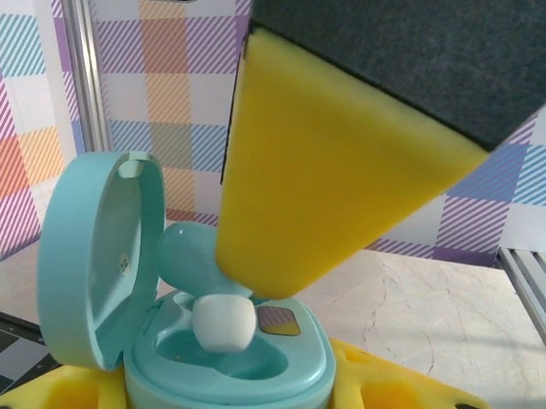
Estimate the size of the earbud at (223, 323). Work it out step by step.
True size ≈ 1.1 cm
Edges: (192, 323), (256, 323)
Size in pixels = 256 − 192 = 64 px
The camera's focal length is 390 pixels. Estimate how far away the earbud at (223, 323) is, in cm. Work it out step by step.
Depth = focal length × true size ÷ size in pixels = 390 × 1.1 ÷ 64 = 6.7 cm
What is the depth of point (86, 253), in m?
0.05
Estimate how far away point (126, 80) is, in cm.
71.6
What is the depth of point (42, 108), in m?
0.66
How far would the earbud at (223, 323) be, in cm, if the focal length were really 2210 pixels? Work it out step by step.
Depth = focal length × true size ÷ size in pixels = 2210 × 1.1 ÷ 64 = 38.0 cm
